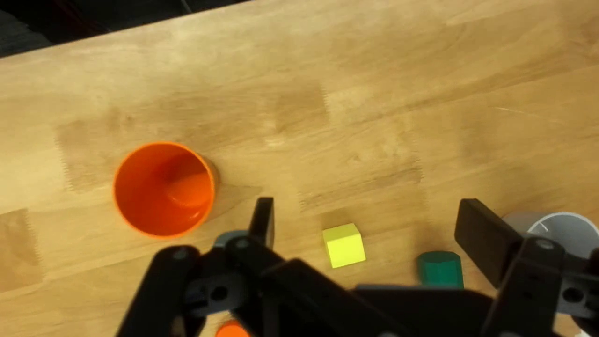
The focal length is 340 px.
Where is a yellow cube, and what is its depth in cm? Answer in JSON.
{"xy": [346, 247], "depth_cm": 33.2}
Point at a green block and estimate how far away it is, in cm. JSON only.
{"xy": [441, 269], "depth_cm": 33.2}
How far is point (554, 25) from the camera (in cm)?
36.6
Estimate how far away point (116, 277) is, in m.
0.349
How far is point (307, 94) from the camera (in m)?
0.353
